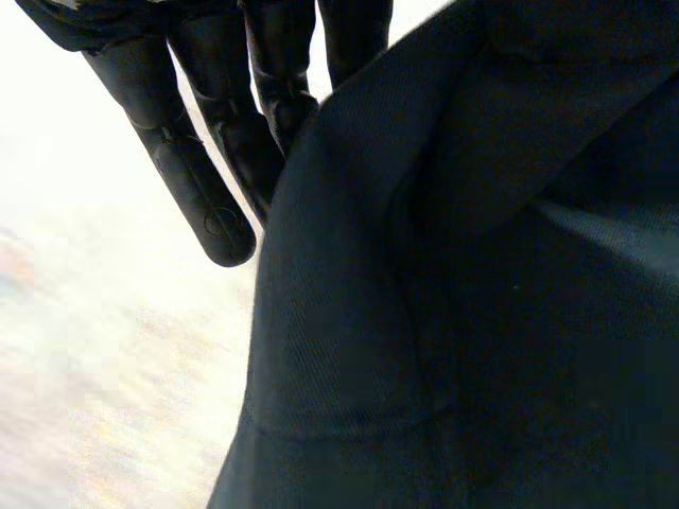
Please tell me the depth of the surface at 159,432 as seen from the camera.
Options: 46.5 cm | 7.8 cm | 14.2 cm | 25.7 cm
46.5 cm
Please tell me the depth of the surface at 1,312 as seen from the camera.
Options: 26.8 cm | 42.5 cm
42.5 cm
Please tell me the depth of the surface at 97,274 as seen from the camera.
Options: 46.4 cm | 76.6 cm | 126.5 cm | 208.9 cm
46.4 cm
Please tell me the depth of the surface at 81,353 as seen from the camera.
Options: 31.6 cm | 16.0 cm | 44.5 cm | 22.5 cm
44.5 cm
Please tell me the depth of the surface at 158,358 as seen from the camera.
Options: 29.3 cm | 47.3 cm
47.3 cm
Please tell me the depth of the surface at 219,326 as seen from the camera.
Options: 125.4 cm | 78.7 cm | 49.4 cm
49.4 cm
